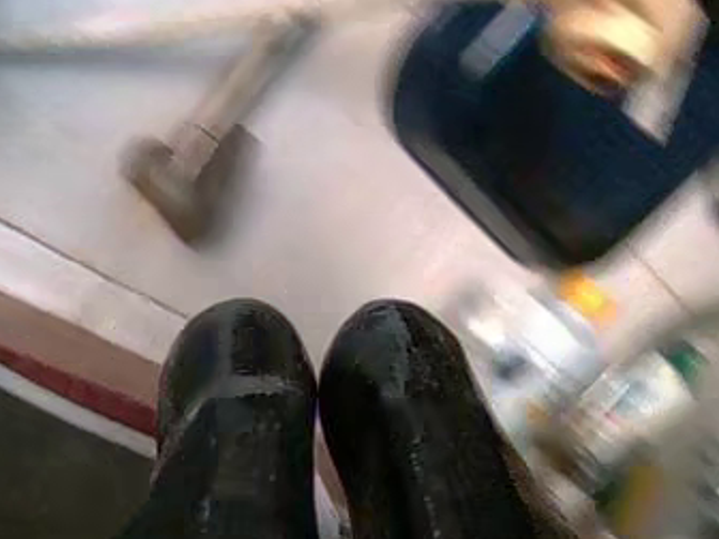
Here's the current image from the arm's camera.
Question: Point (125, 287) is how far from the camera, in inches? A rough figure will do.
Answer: Point (125, 287) sits about 20 in away.

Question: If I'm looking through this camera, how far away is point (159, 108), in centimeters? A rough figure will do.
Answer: 47 cm or so.

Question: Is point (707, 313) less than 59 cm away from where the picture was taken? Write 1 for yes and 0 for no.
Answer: 0

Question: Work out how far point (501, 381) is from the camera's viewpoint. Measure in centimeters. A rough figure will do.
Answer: Close to 56 cm.

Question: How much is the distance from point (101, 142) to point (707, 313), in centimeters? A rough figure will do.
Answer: Just about 57 cm.

